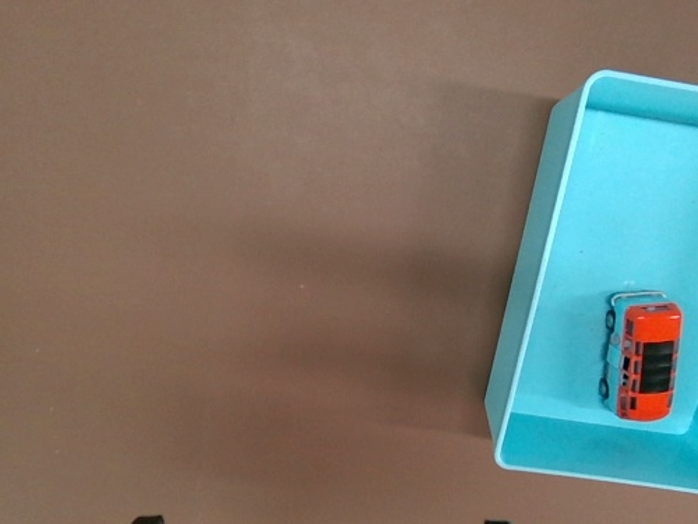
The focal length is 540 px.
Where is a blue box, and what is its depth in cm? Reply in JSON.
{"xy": [670, 189], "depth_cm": 49.4}
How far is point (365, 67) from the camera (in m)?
0.464
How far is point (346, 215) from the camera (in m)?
0.502
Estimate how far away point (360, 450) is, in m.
0.573
